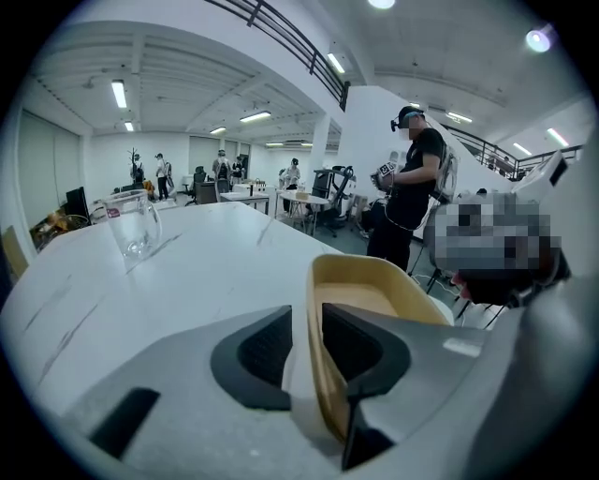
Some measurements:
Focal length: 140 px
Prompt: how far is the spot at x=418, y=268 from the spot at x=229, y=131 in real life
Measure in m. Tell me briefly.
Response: Around 6.72m.

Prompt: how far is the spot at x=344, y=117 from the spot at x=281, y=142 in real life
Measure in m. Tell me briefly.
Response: Around 2.42m.

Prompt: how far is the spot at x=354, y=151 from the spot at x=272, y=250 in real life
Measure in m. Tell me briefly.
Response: Around 3.90m.

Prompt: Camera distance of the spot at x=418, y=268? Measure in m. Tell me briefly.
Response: 1.78m.

